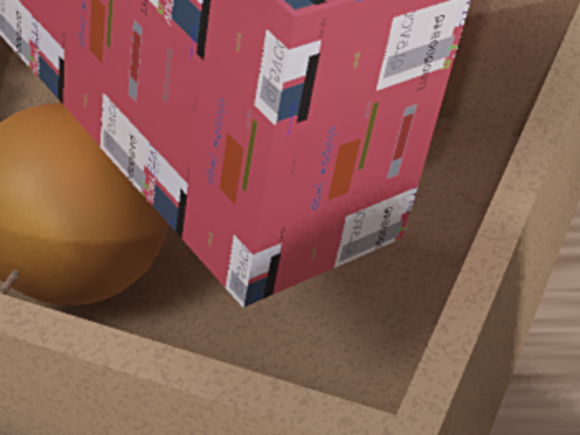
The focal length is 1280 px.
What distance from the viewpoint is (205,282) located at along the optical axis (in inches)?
17.49

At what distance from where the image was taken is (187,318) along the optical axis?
0.434 m

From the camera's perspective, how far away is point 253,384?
1.070 ft

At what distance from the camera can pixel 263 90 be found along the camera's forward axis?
314 millimetres

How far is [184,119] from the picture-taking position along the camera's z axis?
351mm

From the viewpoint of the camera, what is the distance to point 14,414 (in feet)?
1.240

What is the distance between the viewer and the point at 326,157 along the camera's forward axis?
33.7 cm
